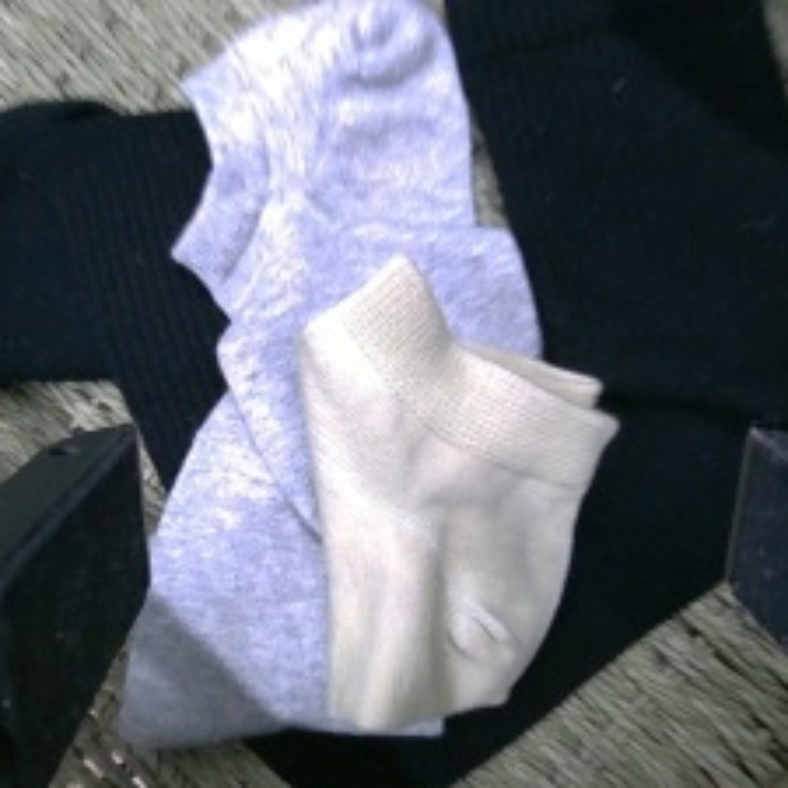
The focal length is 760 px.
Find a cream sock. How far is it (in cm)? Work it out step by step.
Location: (436, 509)
Endpoints: (320, 502), (588, 479)
Span in the image = √((588 − 320)² + (502 − 479)²) = 269 px
Real span ≈ 5.8 cm
Depth = focal length × real span ÷ span in the image = 760 × 5.8 ÷ 269 = 16.4 cm
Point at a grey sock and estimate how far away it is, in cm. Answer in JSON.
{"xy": [267, 348], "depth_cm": 16.9}
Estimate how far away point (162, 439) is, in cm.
19.0
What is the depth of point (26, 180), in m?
0.194
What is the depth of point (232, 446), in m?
0.173
